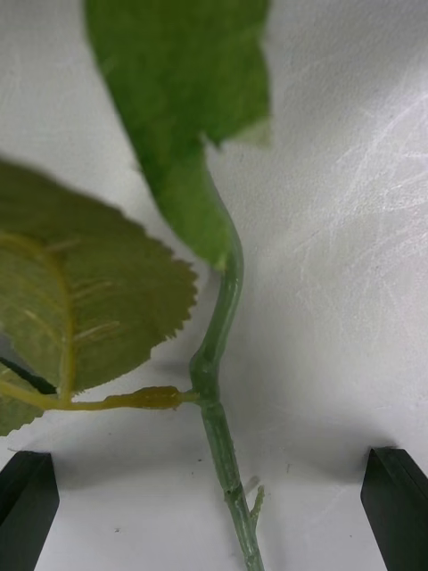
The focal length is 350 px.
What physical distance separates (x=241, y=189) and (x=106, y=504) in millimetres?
105

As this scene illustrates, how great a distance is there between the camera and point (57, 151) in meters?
0.061

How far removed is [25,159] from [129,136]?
1.9 centimetres

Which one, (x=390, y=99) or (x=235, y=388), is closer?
(x=390, y=99)

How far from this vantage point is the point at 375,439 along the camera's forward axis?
3.87 inches

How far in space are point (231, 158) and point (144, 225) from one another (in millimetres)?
20

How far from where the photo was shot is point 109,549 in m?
0.121

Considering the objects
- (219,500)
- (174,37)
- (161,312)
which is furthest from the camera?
(219,500)

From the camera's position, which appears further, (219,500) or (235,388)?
(219,500)

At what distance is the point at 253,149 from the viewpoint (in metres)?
0.063

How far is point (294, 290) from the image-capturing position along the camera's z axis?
0.076 meters

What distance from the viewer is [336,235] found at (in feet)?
0.231

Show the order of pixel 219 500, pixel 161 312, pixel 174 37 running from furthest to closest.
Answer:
pixel 219 500 → pixel 161 312 → pixel 174 37

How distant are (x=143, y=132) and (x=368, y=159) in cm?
4.1

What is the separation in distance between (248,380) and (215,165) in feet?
0.170

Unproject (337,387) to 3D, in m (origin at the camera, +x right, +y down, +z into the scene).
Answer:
(0.032, 0.026, 0.089)

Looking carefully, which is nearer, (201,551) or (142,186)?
(142,186)

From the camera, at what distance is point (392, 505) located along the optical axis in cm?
8.8

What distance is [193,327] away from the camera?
0.257ft

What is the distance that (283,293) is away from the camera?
2.99 inches

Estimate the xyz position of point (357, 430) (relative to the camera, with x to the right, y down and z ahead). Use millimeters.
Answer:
(40, 40, 96)

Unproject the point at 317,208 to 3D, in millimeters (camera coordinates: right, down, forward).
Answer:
(21, -15, 68)

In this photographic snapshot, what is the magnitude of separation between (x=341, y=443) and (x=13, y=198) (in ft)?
0.333
